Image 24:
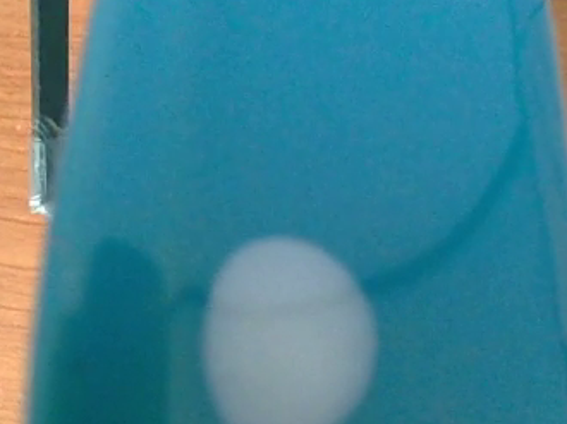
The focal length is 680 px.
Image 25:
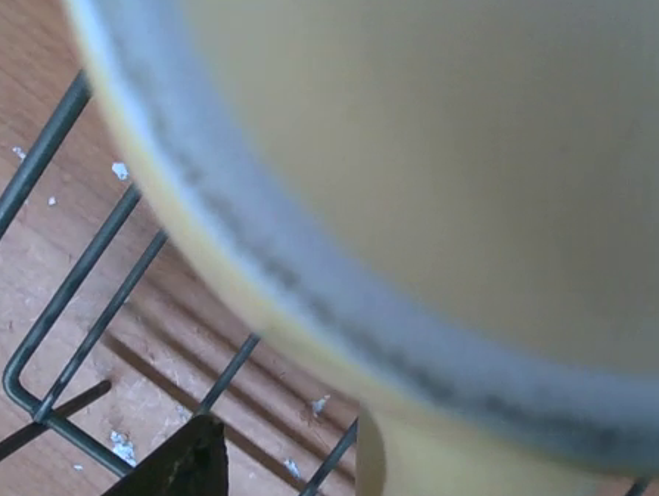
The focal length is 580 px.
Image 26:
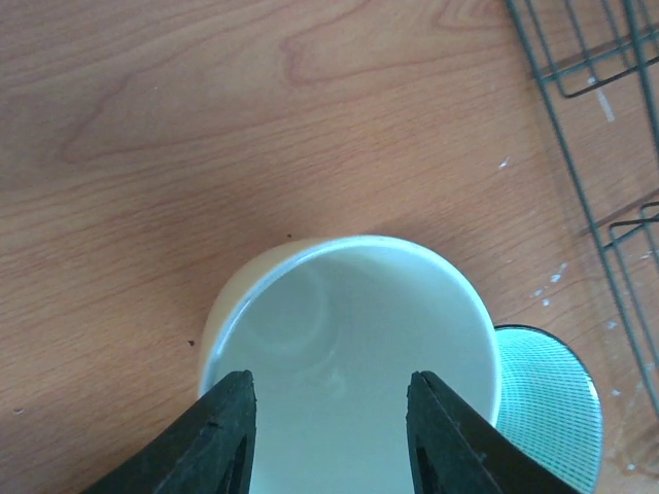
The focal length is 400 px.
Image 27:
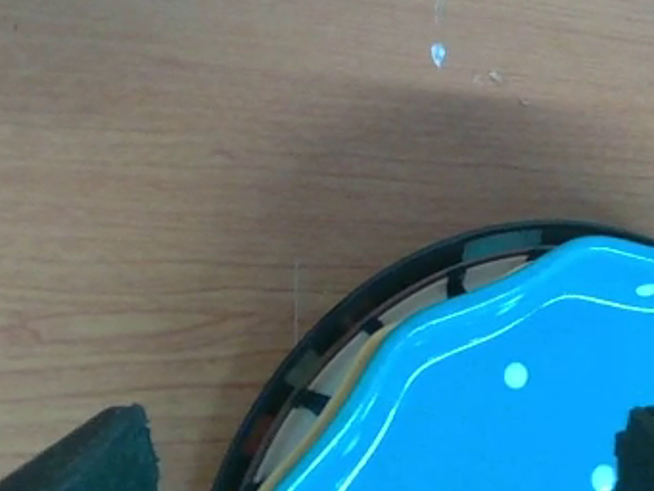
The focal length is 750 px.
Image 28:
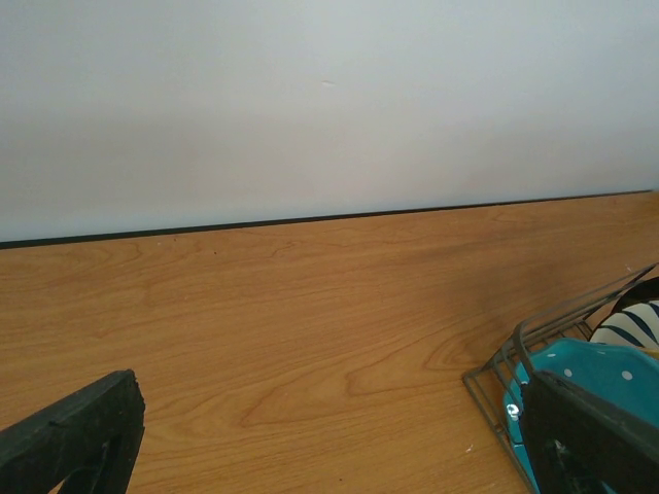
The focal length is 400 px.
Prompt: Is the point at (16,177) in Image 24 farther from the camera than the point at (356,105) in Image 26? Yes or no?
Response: yes

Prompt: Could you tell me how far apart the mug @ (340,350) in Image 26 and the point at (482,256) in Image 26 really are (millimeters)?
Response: approximately 103 mm

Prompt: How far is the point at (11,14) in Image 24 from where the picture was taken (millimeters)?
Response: approximately 260 mm

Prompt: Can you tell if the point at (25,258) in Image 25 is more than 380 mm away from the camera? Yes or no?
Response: no

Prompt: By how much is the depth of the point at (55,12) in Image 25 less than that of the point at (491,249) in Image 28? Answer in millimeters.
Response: 398 mm

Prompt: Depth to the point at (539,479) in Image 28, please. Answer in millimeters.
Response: approximately 85 mm

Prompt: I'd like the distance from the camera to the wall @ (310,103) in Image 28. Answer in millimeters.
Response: approximately 353 mm

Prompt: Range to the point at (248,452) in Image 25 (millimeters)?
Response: approximately 155 mm

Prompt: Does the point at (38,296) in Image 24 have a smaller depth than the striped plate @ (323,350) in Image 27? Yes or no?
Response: no

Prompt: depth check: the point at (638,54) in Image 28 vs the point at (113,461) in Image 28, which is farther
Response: the point at (638,54) in Image 28

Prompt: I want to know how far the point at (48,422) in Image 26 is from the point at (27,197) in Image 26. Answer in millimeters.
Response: approximately 94 mm

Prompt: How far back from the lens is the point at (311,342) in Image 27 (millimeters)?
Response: approximately 214 mm

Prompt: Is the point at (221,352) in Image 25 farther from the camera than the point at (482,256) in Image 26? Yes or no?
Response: no

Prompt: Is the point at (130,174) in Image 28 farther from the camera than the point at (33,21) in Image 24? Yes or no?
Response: yes

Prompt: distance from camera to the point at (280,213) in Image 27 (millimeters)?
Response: approximately 243 mm

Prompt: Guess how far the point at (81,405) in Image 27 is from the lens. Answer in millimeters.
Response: approximately 227 mm

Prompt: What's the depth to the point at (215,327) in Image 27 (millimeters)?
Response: approximately 236 mm

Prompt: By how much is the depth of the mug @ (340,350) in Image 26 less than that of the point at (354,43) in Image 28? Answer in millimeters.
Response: 122 mm

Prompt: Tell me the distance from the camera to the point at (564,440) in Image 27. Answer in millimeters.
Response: approximately 195 mm

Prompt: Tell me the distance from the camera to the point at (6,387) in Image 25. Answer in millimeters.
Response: approximately 147 mm

